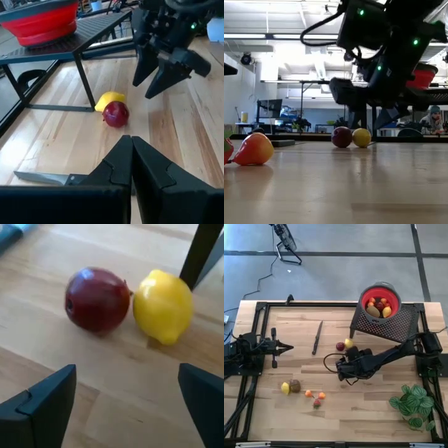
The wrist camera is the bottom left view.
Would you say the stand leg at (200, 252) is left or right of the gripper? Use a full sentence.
From the hand's current position, the stand leg at (200, 252) is to the right.
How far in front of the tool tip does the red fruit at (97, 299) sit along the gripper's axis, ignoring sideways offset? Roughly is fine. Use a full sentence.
Along the tool axis, the red fruit at (97, 299) sits beyond the tool tip by 4 centimeters.
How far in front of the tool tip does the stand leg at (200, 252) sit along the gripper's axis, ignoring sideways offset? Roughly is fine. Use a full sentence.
The along-axis distance from the fingertips to the stand leg at (200, 252) works out to 6 centimeters.
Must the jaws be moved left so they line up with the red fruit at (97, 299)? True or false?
true
